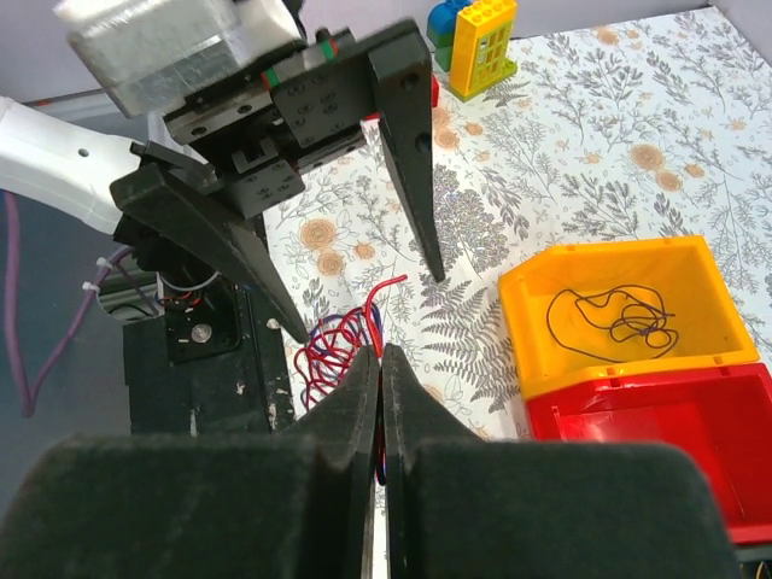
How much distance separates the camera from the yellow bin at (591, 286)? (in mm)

Approximately 472 mm

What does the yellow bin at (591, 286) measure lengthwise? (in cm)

Approximately 18.2 cm

